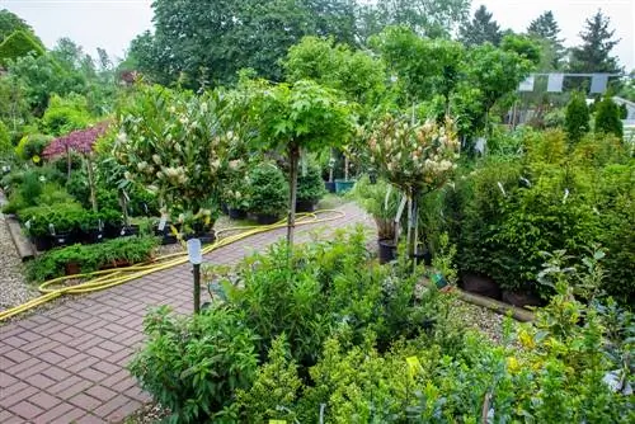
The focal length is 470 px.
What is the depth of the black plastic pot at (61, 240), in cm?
515.6
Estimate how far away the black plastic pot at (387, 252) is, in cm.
509.4
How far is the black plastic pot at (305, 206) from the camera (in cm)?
770.3
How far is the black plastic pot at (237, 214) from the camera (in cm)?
728.1
